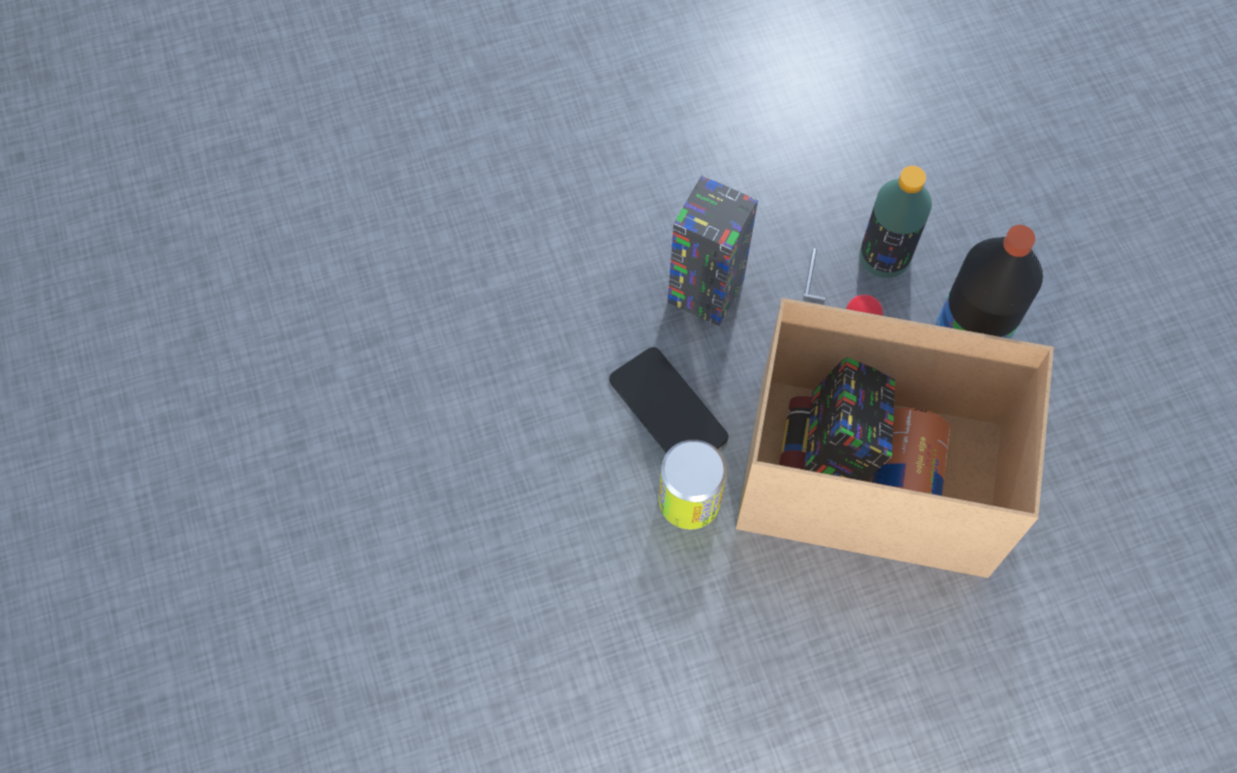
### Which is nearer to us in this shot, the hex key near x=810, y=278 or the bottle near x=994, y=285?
The bottle.

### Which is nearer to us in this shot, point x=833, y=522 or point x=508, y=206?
Point x=833, y=522.

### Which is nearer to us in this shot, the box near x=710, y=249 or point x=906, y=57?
The box near x=710, y=249.

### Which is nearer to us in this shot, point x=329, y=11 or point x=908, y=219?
Point x=908, y=219.

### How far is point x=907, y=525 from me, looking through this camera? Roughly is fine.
5 feet.

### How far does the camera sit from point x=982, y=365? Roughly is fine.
5 feet.

